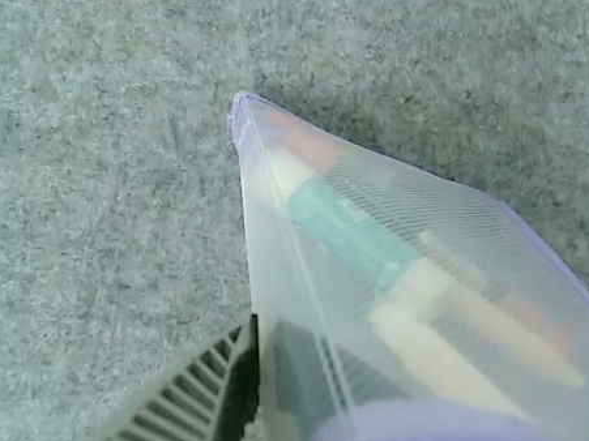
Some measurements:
distance camera to point [54, 118]	0.271 m.
distance camera to point [587, 13]	0.296 m.
distance camera to point [400, 162]	0.279 m.
distance camera to point [362, 152]	0.263 m.
distance camera to point [375, 28]	0.286 m.
